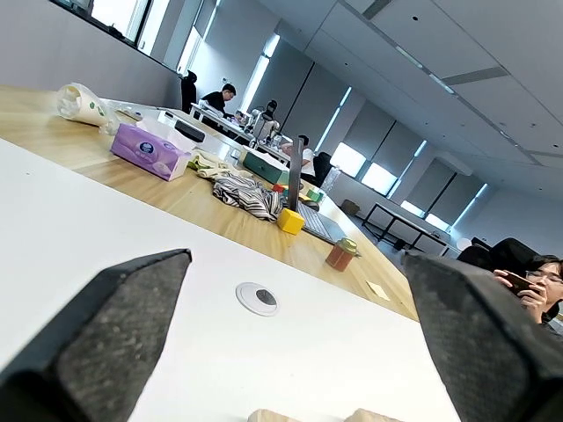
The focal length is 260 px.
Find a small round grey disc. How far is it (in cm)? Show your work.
Pixel: (252, 294)
Edge pixels: (236, 286), (277, 311)
Size in the image = √((277 − 236)² + (311 − 286)²) = 48 px
Physical size ≈ 6.1 cm
Depth = focal length × physical size / size in the image = 260 × 6.1 / 48 = 33.0 cm
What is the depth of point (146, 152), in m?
0.560
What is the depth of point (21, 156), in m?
0.344
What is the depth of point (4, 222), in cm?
24.0
